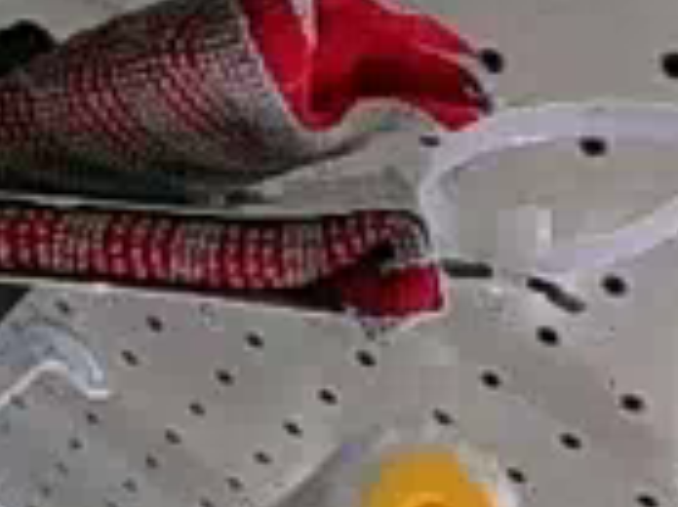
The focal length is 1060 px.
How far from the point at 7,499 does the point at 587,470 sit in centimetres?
31.9

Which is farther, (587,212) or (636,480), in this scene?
(636,480)

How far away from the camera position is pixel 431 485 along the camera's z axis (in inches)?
7.32

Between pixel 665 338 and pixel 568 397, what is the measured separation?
40 mm

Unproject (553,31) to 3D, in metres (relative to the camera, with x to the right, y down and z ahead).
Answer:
(0.045, -0.046, 0.214)

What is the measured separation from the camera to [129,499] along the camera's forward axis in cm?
45.8

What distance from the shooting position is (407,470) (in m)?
0.186

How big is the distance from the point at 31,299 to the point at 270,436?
0.335ft

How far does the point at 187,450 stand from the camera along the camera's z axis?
40.6cm

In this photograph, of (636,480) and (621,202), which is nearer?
(621,202)

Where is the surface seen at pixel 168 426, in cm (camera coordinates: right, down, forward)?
(-6.1, 6.3, 40.0)

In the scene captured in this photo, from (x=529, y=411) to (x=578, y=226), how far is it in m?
0.072

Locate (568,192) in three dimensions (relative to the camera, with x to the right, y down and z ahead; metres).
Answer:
(0.054, -0.014, 0.242)

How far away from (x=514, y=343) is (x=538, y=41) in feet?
0.310

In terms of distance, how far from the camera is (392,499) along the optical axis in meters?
0.183

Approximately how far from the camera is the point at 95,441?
0.437 m

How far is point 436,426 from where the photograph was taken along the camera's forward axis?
12.68 inches

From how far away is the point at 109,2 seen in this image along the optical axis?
278 mm

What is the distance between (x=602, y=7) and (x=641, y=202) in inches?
2.01

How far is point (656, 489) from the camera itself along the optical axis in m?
0.291
